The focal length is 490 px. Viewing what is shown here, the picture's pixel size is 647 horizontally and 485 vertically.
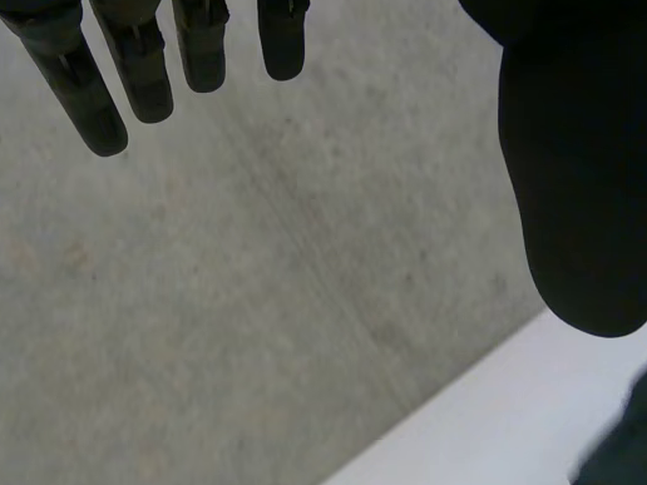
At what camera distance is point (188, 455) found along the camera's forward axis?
580 mm

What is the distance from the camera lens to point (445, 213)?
710 mm

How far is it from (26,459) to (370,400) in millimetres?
420

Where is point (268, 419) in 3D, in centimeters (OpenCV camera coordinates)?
(-6.9, 22.4, 61.0)

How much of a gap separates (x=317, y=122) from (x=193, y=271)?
10.39 inches

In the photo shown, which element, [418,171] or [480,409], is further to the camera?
[418,171]

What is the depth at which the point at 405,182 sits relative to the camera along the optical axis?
0.70m

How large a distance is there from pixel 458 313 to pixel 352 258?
0.17 m

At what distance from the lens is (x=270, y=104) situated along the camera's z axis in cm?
67.1

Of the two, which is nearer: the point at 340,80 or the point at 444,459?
the point at 444,459

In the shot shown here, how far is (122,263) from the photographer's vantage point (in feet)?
1.95

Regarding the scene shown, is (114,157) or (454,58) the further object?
(454,58)

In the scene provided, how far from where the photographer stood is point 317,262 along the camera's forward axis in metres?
0.66

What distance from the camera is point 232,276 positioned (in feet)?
2.05

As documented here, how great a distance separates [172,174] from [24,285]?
0.22m

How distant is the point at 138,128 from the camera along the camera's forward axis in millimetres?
624

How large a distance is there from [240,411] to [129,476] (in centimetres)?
14.9

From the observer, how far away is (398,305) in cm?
67.3

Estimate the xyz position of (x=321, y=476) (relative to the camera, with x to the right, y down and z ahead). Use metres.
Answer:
(-0.003, 0.298, 0.612)

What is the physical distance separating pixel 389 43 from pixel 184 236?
405 millimetres

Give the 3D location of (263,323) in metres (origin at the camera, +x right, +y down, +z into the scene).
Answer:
(-0.077, 0.105, 0.626)
